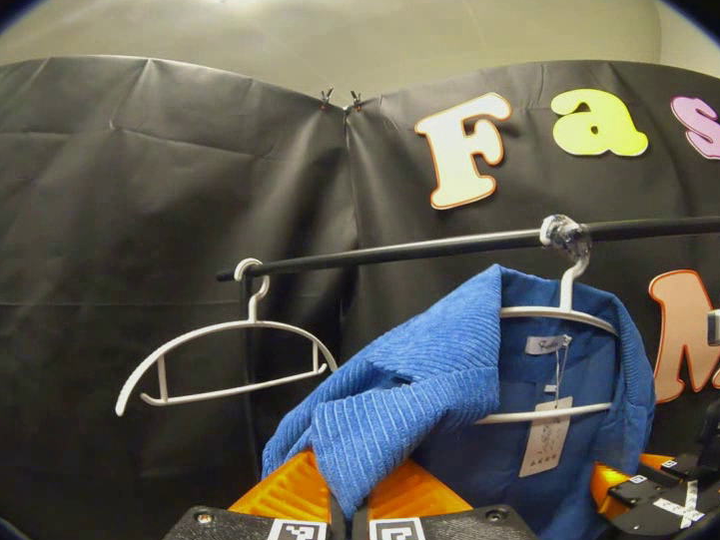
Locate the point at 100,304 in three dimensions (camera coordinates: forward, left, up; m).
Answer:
(0.392, 0.423, -0.058)

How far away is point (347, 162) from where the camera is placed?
0.972 m

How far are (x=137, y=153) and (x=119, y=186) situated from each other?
9.5 centimetres

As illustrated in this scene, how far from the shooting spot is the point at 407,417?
10.0 centimetres

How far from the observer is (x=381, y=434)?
0.094 meters

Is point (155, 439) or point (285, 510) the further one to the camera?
point (155, 439)

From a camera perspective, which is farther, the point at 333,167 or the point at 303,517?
the point at 333,167

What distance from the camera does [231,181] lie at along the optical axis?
64.3 centimetres

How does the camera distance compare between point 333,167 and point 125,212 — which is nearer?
point 125,212

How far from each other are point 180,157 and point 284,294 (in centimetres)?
42.1

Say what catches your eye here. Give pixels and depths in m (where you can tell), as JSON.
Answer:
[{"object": "empty white hanger", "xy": [226, 361]}, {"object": "blue corduroy jacket", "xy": [571, 463]}, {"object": "black cloth wall", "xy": [111, 243], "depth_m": 0.426}, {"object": "black rail", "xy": [430, 245], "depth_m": 0.290}]

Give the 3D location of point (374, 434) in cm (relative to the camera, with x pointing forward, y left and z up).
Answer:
(9.4, -0.6, -6.3)

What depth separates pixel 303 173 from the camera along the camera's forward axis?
2.671 ft

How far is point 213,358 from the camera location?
52.5cm

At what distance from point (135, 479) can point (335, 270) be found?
72.0cm

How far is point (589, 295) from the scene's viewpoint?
22.1 cm

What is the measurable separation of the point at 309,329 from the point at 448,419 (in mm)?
664

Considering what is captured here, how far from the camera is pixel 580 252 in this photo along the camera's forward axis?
22.5cm
